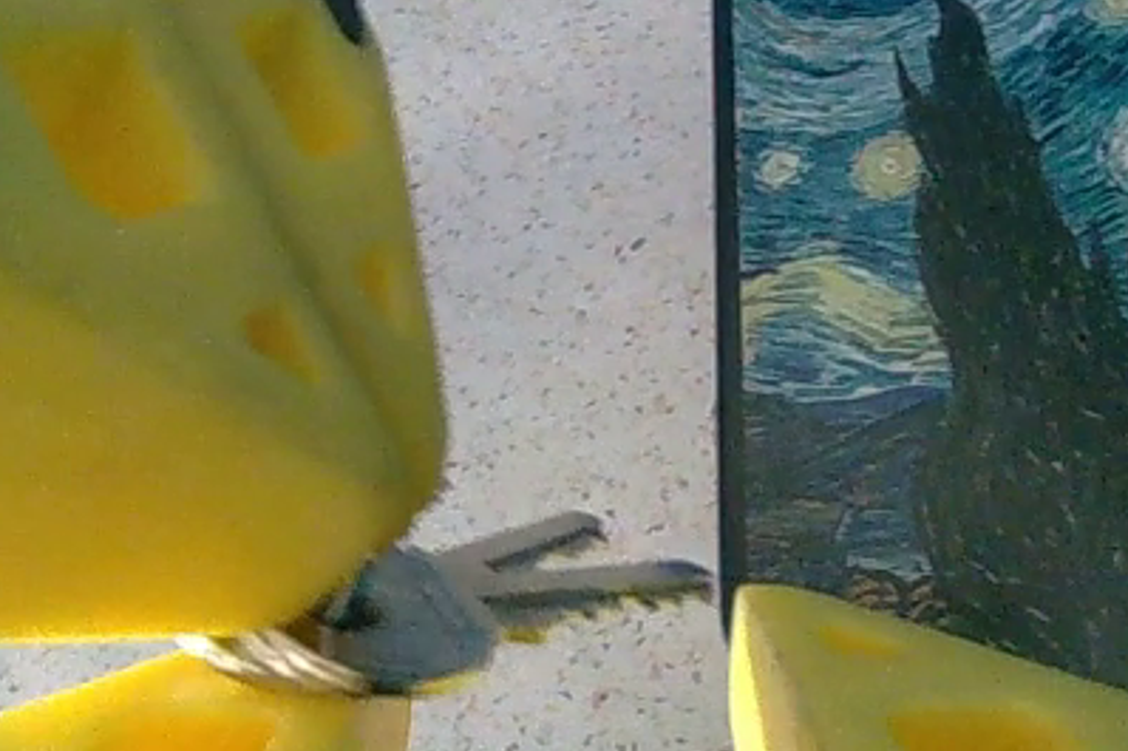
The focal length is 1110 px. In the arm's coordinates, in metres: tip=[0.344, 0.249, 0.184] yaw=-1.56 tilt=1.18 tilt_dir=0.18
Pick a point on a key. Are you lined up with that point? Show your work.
Key: pixel (423, 622)
Going straight down, the gripper lands at: (567, 641)
Offset right in the image ≈ -0.004 m
Offset up in the image ≈ -0.004 m
Image right, in the arm's axes = (cos(yaw), sin(yaw)) = (cos(-1.56), sin(-1.56)) = (0.011, -1.000)
Image up, in the arm's axes = (-sin(yaw), cos(yaw)) = (1.000, 0.011)
Move = offset right × image right + offset up × image up = -0.004 × (0.011, -1.000) + (-0.004) × (1.000, 0.011) = (-0.004, 0.004) m
Target = tip + move = (0.344, 0.249) + (-0.004, 0.004) = (0.340, 0.253) m
Length of the move = √((-0.004)² + 0.004²) = 0.006 m
Lined up (within 0.02 m)? 0.006 < 0.02, so yes
